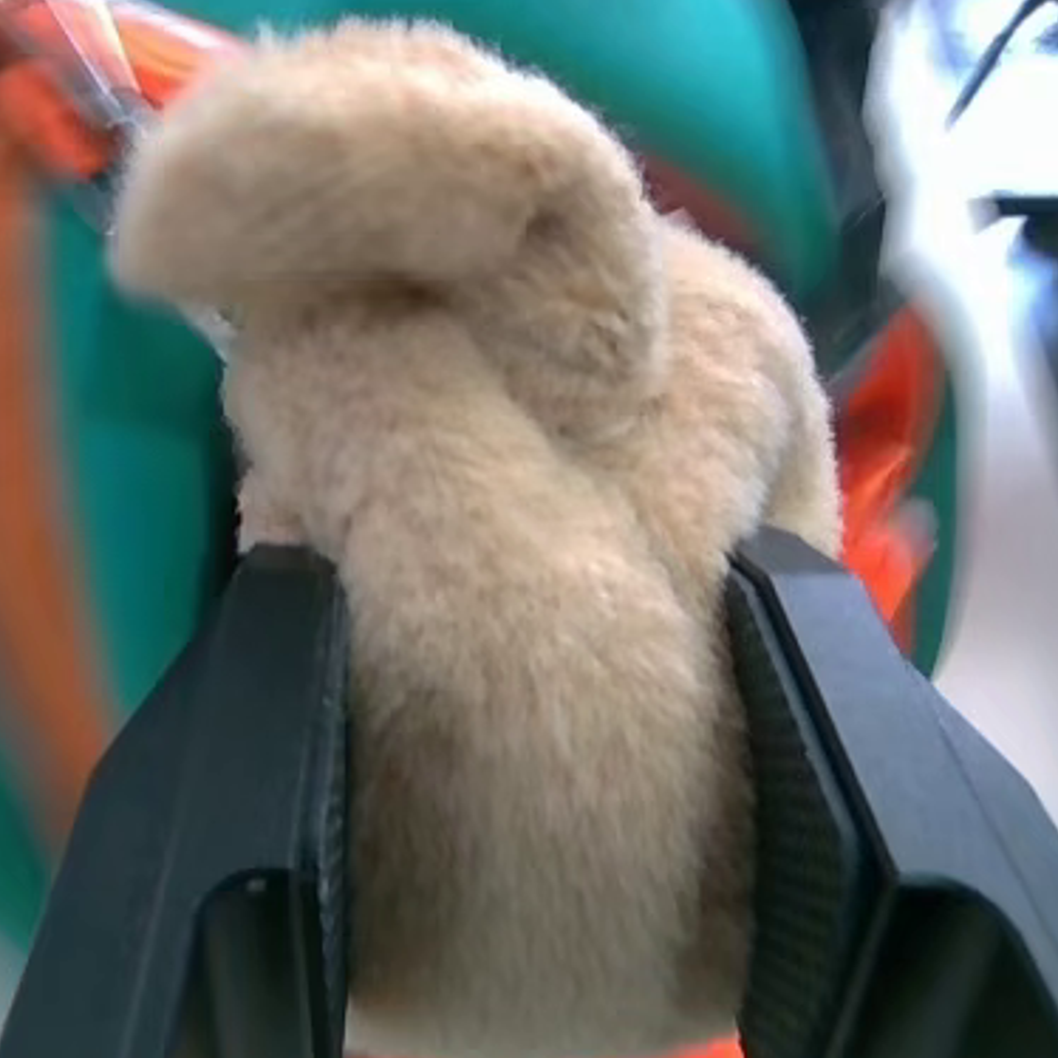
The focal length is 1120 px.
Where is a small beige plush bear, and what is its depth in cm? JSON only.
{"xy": [507, 603], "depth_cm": 7.5}
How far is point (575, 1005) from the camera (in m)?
0.077
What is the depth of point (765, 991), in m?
0.074
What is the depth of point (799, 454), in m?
0.097
